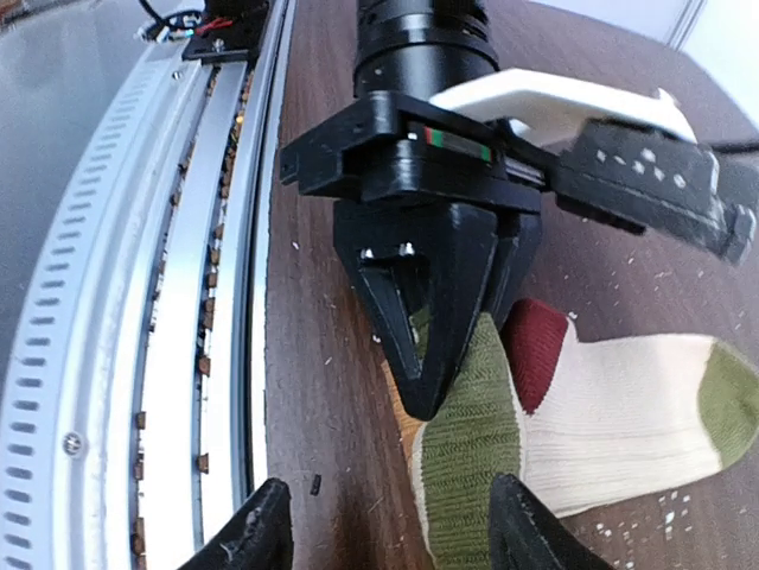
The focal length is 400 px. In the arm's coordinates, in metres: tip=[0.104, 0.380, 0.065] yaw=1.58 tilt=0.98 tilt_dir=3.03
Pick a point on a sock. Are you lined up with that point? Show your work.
Sock: pixel (607, 422)
Going straight down, the gripper lands at: (365, 502)
Error right in the picture ≈ 0.114 m
Error up in the picture ≈ 0.027 m
Picture right, in the arm's axes = (cos(yaw), sin(yaw)) = (cos(1.58), sin(1.58)) = (-0.009, 1.000)
Picture up, in the arm's axes = (-sin(yaw), cos(yaw)) = (-1.000, -0.009)
Move = error right × picture right + error up × picture up = 0.114 × (-0.009, 1.000) + 0.027 × (-1.000, -0.009) = (-0.028, 0.114) m
Goal = tip + move = (0.104, 0.380) + (-0.028, 0.114) = (0.076, 0.494) m
Distance to move = √((-0.028)² + 0.114²) = 0.117 m
Lined up (within 0.02 m)? 0.117 ≥ 0.02, so no
